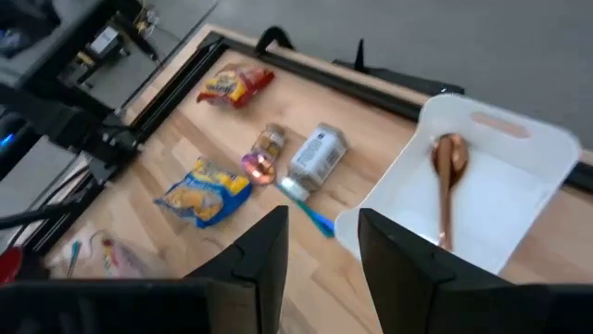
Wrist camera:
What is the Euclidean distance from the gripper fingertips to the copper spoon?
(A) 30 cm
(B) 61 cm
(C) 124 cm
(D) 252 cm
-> (A)
